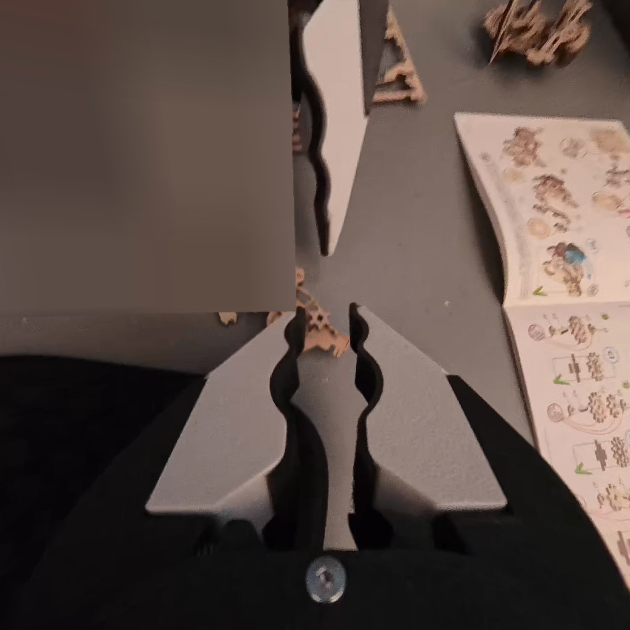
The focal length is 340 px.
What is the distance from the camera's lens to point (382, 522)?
156 millimetres

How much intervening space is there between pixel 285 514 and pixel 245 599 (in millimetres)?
107

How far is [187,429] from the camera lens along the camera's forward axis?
79 mm

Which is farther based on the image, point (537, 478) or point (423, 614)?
point (537, 478)

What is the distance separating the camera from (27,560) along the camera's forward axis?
12.7 centimetres

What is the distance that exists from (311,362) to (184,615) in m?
0.140

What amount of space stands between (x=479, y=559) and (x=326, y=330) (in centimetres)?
13.7

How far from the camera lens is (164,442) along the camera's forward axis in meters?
0.076

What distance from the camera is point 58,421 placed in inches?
5.72

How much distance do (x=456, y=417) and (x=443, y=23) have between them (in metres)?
0.341

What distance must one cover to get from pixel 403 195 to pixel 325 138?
3.48 inches

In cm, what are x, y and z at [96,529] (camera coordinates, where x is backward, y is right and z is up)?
(-6.0, -3.8, -3.8)

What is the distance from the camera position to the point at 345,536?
15.5cm

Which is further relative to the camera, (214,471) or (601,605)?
(214,471)

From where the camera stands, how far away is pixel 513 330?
0.197 m

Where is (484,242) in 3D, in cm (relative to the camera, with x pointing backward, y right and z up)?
(-22.0, 11.1, 4.6)

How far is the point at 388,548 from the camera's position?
0.153 metres

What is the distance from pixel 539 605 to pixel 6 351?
22.0cm

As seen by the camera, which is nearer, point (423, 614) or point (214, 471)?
point (423, 614)

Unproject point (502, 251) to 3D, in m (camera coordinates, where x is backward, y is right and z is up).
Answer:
(-0.204, 0.114, 0.038)

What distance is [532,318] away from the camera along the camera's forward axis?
202 millimetres
